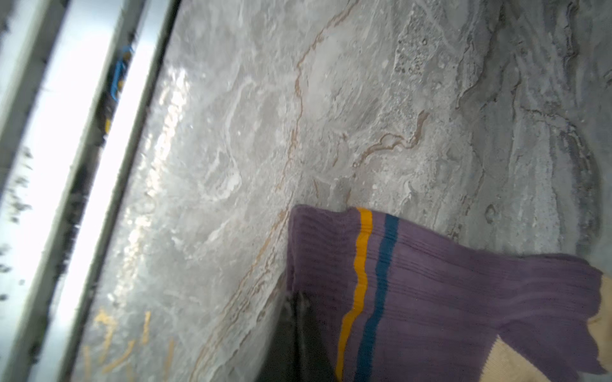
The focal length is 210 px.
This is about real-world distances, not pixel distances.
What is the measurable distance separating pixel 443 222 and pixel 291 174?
120mm

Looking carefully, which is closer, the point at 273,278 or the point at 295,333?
the point at 295,333

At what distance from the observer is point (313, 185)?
131 mm

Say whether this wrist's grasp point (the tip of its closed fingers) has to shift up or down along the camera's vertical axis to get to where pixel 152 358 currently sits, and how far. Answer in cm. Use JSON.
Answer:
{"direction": "down", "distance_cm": 2.8}

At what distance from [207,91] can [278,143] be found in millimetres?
46

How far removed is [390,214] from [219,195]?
0.110 meters

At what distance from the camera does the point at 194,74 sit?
11.6 cm

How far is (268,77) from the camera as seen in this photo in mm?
127

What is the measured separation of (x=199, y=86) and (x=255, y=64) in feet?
0.112

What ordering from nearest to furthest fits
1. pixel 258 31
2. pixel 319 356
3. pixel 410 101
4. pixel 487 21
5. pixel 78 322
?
1. pixel 319 356
2. pixel 78 322
3. pixel 258 31
4. pixel 410 101
5. pixel 487 21

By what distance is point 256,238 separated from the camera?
4.73 inches

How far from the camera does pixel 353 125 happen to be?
141mm

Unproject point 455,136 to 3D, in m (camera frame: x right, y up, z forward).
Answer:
(0.124, 0.036, 0.166)

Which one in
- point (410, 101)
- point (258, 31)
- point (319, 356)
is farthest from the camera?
point (410, 101)

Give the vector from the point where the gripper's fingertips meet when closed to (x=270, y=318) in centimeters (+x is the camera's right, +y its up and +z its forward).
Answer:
(-1.3, -1.9, 2.6)

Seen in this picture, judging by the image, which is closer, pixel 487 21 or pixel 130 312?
pixel 130 312

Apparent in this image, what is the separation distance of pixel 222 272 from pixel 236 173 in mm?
50

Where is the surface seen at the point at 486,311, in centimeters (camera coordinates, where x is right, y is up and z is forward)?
(14.7, -9.0, 16.4)

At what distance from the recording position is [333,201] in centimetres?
13.4

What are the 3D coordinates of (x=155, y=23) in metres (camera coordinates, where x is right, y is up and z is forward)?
(-0.073, 0.080, 0.112)

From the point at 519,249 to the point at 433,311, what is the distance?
0.102 meters

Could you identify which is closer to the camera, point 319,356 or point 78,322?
point 319,356

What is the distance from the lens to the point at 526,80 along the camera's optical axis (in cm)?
19.4

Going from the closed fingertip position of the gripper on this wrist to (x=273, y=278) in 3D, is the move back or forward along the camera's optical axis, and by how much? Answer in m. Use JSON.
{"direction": "forward", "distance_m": 0.027}

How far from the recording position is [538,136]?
195 millimetres

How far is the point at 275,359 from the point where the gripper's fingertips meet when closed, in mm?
34

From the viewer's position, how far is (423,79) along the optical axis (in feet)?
0.525
